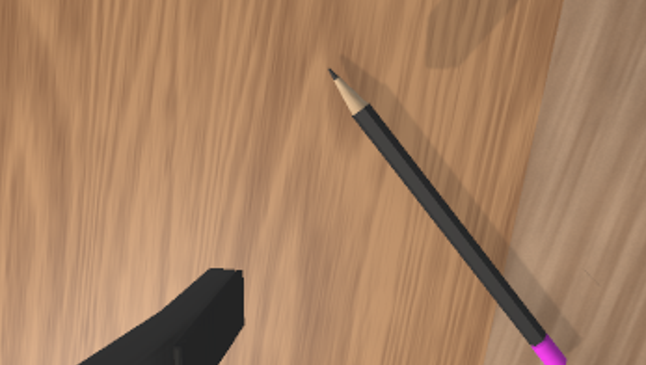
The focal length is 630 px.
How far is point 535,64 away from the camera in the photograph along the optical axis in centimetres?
20.1

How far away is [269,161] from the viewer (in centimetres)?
22.7

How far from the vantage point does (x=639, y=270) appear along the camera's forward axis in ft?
0.70

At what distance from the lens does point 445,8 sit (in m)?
0.20

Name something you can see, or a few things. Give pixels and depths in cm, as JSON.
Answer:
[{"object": "pencil", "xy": [451, 226], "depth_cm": 21.3}]

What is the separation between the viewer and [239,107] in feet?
0.73

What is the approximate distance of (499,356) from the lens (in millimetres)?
230
